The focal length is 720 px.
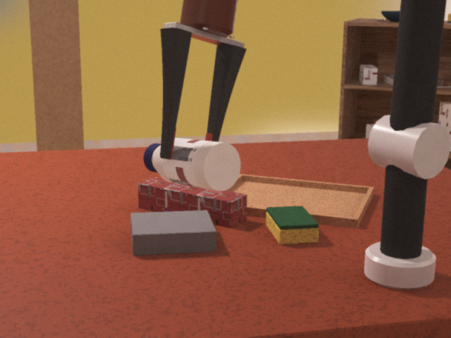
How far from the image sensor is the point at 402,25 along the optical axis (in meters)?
0.850

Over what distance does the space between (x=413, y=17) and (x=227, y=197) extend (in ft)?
1.379

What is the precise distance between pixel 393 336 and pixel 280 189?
534 millimetres

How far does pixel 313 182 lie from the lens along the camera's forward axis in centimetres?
132.1

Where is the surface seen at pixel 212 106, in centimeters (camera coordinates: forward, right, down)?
(72.8, -1.3, -6.3)

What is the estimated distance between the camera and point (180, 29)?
26.49 inches

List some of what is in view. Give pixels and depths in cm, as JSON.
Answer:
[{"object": "tray", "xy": [306, 193], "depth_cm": 128.8}, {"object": "sponge", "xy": [292, 224], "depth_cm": 104.2}]

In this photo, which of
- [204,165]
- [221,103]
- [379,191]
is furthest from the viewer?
[379,191]

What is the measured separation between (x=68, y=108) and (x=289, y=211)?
3.461 metres

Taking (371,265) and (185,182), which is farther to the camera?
(371,265)

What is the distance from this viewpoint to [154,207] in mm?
1188

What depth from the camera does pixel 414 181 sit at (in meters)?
0.878

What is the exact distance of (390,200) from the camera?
2.934 feet

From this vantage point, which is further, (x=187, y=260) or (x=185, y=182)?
(x=187, y=260)

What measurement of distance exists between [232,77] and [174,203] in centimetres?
47.3

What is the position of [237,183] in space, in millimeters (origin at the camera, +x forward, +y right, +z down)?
(1335, 21, 27)

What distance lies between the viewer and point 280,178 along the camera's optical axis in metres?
1.344

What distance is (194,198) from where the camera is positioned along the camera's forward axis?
44.85 inches
